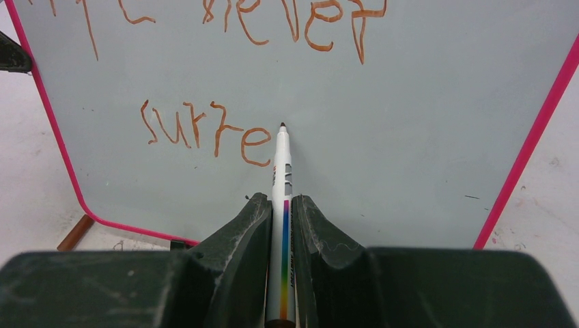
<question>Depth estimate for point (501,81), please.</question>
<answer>16.2 centimetres.</answer>
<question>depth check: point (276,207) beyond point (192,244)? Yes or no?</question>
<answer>No.</answer>
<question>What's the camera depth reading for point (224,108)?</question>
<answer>20.7 centimetres.</answer>
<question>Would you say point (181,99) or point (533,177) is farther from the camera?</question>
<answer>Point (533,177).</answer>
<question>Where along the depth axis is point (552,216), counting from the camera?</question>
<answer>29.0 centimetres.</answer>
